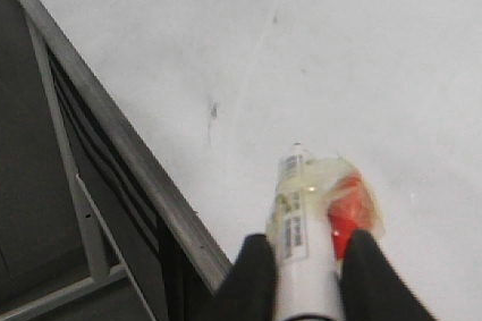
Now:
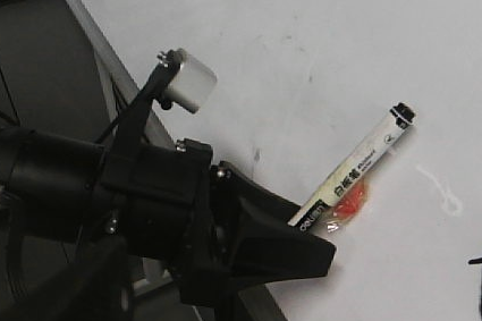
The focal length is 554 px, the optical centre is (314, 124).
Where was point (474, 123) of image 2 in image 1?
[473, 52]
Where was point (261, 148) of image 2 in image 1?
[219, 102]
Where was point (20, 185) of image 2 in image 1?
moved
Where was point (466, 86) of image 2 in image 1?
[462, 12]
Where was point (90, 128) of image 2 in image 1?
[26, 110]
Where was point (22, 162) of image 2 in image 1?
moved
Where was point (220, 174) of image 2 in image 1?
moved
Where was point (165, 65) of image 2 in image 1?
moved
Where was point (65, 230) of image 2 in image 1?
moved
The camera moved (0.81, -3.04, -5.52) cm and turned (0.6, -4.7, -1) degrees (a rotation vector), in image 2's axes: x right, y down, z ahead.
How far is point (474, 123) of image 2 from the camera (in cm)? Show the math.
In image 1: (473, 52)
Lens distortion: small
Without the rotation = (473, 52) rotated by (-0.6, 4.7, 1) degrees = (524, 59)
Parallax in y = 59 - 123 = -64 px
Pixels from centre = 59 - 124 = -65 px
Depth = (focal length * move down - pixels from centre * move ahead) / parallax = (554 * (-3.04) - (-65) * (-5.52)) / (-64) = (-1684.16 - 358.8) / (-64) = -2042.96 / (-64) = 31.9 cm
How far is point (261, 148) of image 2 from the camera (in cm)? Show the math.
In image 1: (219, 102)
Lens distortion: small
Without the rotation = (219, 102) rotated by (-0.6, 4.7, 1) degrees = (266, 107)
Parallax in y = 107 - 148 = -41 px
Pixels from centre = 107 - 124 = -17 px
Depth = (focal length * move down - pixels from centre * move ahead) / parallax = (554 * (-3.04) - (-17) * (-5.52)) / (-41) = (-1684.16 - 93.84) / (-41) = -1778 / (-41) = 43.4 cm
